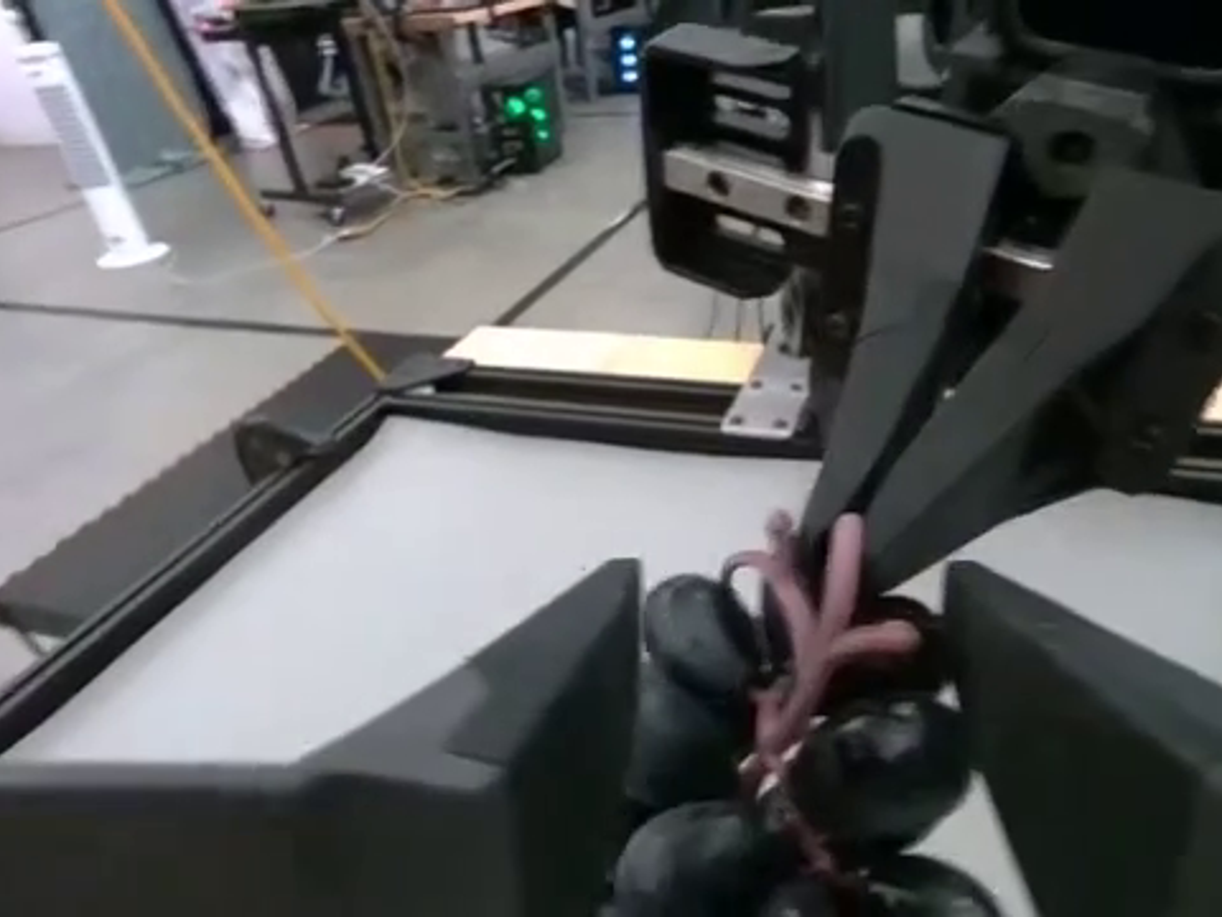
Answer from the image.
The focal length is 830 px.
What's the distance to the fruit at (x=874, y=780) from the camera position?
Around 99 millimetres.
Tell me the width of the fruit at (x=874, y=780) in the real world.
Around 23 millimetres.
